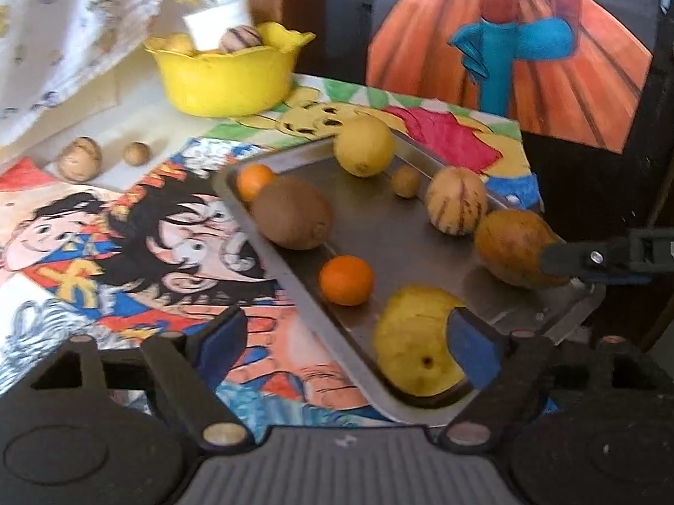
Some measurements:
Which piece, left or right, would the brown kiwi land in if the picture were sliced top to bottom at a point between the brown kiwi and the large brown-yellow pear-shaped fruit near (514, 248)? left
Rotate the picture 90 degrees clockwise. Does the bumpy yellow fruit near (413, 340) end up above or below the brown kiwi? below
Putting the small tan ball-shaped fruit near (406, 180) and the large brown-yellow pear-shaped fruit near (514, 248) in a lunchbox without changing their sideways order in the image, on which side does the small tan ball-shaped fruit near (406, 180) end up: left or right? left
If the camera's far clipping plane were pulled steadily inward, which of the bumpy yellow fruit near (413, 340) or the round yellow lemon would get clipped first? the round yellow lemon
